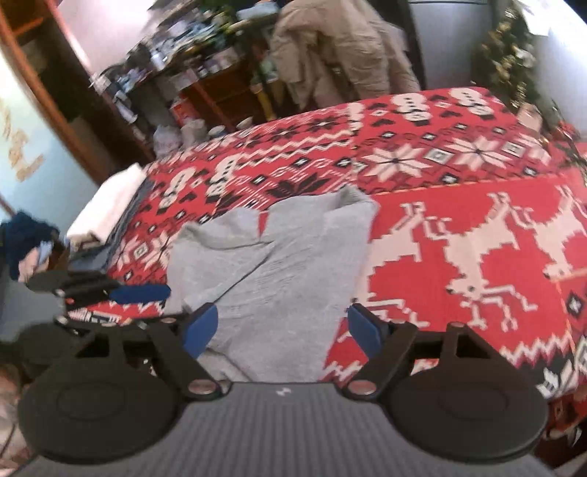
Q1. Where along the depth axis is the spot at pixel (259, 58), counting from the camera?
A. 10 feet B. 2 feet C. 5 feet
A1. C. 5 feet

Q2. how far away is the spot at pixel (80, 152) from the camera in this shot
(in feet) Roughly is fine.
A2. 5 feet

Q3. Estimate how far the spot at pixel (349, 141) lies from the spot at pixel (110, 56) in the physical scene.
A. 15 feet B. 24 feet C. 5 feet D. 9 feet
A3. D. 9 feet

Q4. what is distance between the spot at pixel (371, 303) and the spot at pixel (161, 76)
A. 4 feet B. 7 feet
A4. B. 7 feet

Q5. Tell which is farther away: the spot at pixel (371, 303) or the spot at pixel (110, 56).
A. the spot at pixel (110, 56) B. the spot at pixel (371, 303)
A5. A. the spot at pixel (110, 56)

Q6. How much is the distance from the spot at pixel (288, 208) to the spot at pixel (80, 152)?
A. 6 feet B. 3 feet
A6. A. 6 feet

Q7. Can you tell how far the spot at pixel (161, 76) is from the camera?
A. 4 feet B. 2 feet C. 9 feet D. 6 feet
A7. D. 6 feet

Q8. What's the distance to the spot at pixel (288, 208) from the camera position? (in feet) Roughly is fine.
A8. 1 foot

